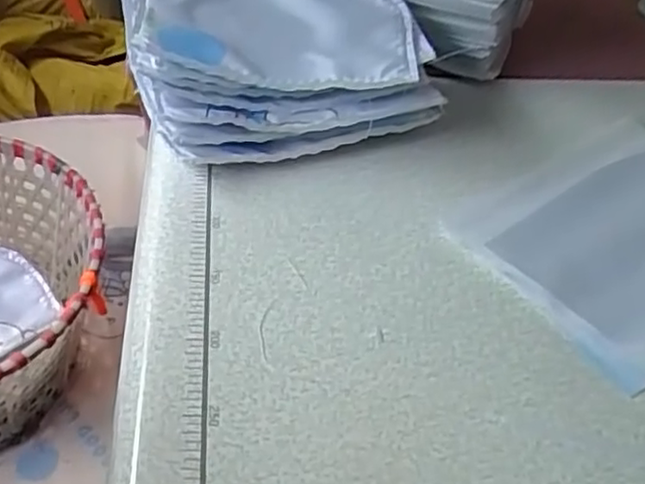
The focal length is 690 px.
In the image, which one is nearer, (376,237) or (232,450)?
(232,450)

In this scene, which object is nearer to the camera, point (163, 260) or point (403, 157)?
point (163, 260)

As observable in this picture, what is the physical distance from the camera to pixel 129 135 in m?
1.206

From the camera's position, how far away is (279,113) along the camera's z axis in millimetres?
513

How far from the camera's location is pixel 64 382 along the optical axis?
0.846 metres

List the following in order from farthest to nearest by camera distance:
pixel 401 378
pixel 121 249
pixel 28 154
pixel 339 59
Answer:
pixel 121 249
pixel 28 154
pixel 339 59
pixel 401 378

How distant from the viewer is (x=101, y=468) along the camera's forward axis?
2.580 feet

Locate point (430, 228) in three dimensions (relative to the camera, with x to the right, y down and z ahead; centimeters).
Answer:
(7.1, -0.9, 48.5)

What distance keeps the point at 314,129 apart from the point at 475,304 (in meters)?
0.172

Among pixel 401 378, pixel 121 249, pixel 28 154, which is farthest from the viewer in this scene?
pixel 121 249

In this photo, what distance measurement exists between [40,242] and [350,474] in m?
0.727

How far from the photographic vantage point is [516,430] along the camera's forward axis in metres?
0.381

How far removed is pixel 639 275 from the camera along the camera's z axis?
46.8 cm

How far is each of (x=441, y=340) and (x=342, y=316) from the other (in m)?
0.058

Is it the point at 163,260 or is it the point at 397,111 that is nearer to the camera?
the point at 163,260

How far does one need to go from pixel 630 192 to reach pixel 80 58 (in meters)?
1.316

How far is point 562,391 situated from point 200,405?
200 mm

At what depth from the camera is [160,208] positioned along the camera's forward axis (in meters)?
0.475

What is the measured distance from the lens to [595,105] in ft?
2.026

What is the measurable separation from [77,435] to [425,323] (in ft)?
1.829

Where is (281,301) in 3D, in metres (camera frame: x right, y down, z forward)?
(-0.027, 0.037, 0.425)

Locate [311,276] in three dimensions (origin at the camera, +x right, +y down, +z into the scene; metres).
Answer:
(-0.009, 0.022, 0.444)

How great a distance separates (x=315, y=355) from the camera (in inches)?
15.68
